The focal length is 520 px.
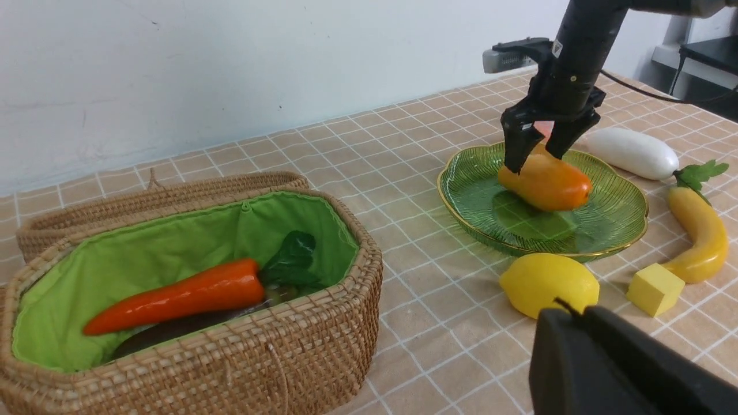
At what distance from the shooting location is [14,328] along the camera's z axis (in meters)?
0.340

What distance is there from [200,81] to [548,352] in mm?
706

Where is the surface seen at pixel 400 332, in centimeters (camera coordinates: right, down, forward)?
(2.7, 11.2, 49.4)

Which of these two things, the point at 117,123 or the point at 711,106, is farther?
the point at 711,106

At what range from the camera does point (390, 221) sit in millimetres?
634

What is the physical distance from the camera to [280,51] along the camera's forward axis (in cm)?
75.7

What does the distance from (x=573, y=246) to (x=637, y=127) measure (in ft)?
1.191

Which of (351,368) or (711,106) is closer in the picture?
(351,368)

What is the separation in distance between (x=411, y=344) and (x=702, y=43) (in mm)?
1126

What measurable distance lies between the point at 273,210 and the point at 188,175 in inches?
11.69

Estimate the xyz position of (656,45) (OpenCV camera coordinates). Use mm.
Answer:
(661, -392, 1219)

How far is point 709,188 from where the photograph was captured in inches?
27.63

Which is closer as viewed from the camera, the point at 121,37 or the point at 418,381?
the point at 418,381

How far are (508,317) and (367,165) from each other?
1.041 feet

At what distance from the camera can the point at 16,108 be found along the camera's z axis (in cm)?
62.6

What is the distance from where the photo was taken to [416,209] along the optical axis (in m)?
0.655

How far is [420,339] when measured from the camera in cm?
48.6

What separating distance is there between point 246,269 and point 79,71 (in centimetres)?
37.8

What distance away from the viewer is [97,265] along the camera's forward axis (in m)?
0.421

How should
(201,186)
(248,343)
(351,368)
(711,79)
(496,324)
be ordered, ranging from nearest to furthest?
(248,343), (351,368), (496,324), (201,186), (711,79)

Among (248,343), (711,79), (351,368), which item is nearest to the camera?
(248,343)

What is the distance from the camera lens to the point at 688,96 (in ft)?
3.931

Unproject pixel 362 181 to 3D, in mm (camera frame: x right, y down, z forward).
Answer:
(-14, -44, 704)
